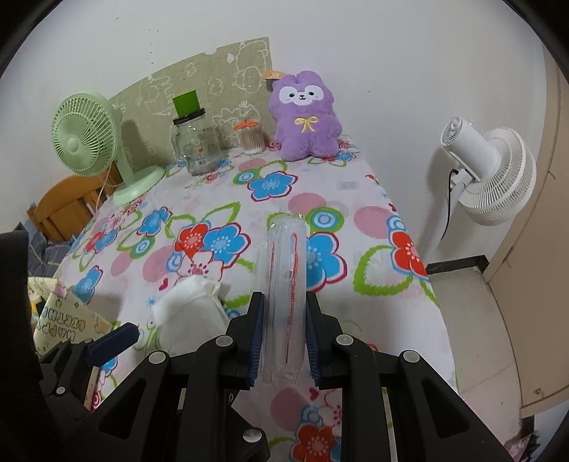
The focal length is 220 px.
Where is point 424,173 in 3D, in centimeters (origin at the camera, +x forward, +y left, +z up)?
(55.4, -44.2, 22.0)

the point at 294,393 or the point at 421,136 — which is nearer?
the point at 294,393

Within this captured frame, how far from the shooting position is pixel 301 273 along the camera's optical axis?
0.380 feet

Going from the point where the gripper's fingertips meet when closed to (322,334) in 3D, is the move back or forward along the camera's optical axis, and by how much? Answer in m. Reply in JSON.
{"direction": "back", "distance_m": 0.048}

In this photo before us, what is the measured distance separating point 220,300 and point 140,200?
14.96 inches

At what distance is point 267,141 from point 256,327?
1.703 feet

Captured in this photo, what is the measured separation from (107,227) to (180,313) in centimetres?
37.5

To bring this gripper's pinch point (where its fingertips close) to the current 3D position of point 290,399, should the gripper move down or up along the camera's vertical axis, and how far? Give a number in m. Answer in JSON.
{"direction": "down", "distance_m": 0.082}

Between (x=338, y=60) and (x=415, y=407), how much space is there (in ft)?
1.902

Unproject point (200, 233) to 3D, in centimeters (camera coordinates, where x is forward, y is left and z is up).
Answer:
(29.4, 11.5, 1.4)

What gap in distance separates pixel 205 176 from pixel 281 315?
0.409m

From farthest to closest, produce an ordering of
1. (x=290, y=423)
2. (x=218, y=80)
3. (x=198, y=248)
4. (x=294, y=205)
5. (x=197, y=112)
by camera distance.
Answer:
(x=218, y=80) > (x=197, y=112) > (x=294, y=205) > (x=198, y=248) > (x=290, y=423)

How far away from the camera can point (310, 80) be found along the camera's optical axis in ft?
1.225

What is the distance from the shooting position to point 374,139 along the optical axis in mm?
503

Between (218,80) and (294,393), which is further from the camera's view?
(218,80)

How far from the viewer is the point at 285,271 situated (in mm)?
118

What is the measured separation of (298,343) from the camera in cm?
10.6

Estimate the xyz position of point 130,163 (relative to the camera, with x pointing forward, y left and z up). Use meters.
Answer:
(0.545, 0.490, 0.258)

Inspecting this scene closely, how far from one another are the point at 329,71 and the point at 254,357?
1.828 feet

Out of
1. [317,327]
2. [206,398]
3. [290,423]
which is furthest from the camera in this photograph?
[290,423]

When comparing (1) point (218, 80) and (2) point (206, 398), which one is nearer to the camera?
(2) point (206, 398)

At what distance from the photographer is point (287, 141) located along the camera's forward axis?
0.389m

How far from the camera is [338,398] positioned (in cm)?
13.1

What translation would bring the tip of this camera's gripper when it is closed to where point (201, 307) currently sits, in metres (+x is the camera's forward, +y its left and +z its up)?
(0.048, 0.072, -0.019)

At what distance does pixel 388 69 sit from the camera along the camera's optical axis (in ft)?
1.183

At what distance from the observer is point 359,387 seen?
0.171ft

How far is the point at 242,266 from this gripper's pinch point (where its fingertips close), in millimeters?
119
